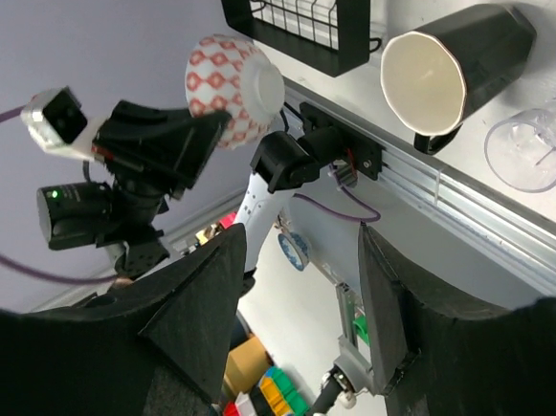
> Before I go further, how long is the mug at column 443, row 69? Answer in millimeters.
It comes to about 123 mm.
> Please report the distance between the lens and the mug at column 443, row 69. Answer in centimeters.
Its depth is about 32.5 cm.
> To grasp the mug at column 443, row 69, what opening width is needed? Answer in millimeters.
Around 75 mm across.
